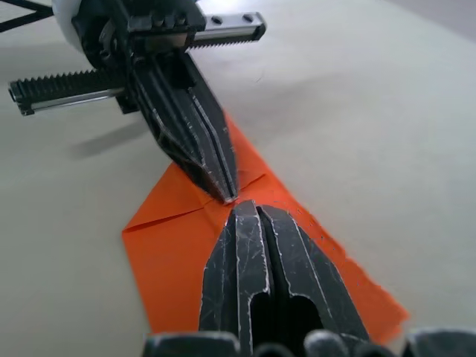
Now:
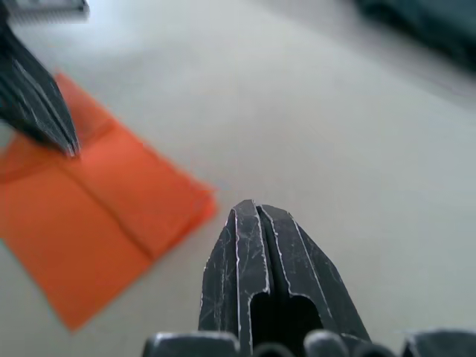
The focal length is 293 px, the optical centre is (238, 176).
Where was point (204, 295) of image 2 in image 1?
on the gripper
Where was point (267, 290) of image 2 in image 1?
on the gripper
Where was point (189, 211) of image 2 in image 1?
hidden
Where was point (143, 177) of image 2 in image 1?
hidden
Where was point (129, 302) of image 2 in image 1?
out of view
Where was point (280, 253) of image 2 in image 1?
on the gripper
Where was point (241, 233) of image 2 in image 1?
on the gripper
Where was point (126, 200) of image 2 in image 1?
hidden
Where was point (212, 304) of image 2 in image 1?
on the gripper
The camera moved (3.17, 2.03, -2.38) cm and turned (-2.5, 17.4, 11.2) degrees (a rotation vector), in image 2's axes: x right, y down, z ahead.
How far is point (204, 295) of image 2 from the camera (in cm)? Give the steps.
Match in image 1: it moves with the camera, so can't triangulate
Depth by eye ≈ 6.0 cm
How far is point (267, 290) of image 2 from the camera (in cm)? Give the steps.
Match in image 1: it moves with the camera, so can't triangulate
Depth by eye ≈ 5.8 cm
